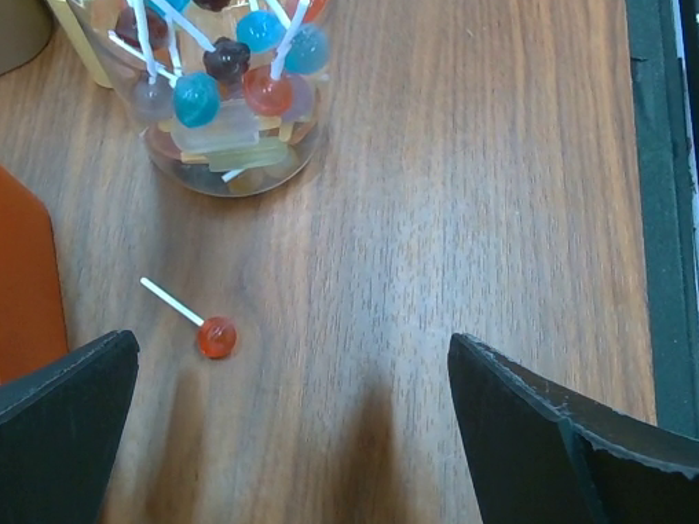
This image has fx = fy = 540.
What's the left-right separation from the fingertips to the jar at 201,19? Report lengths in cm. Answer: Maybe 2.3 centimeters left.
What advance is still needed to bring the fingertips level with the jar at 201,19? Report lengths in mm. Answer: I'd say 59 millimeters.
